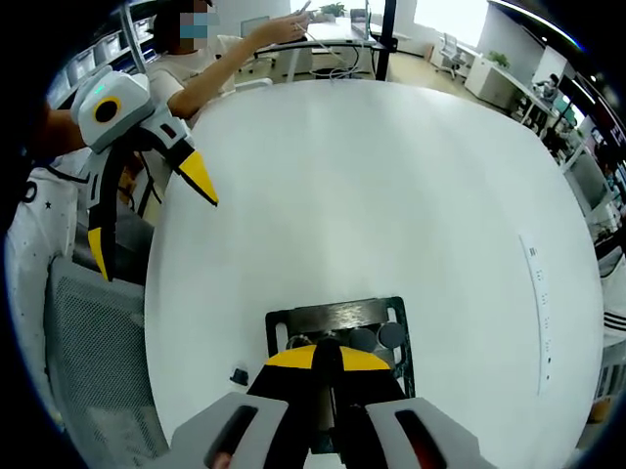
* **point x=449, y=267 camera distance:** 21.7 centimetres
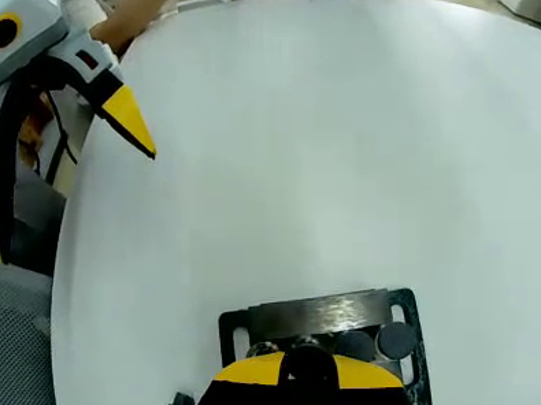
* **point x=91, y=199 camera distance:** 26.5 centimetres
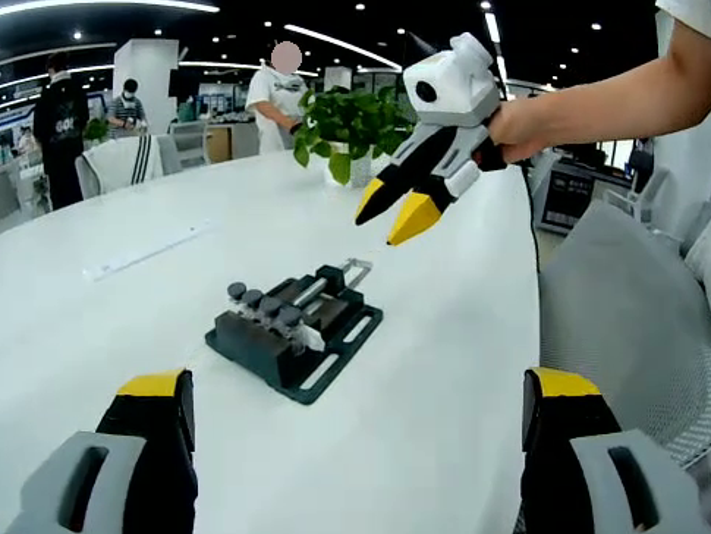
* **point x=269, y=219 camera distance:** 61.8 centimetres
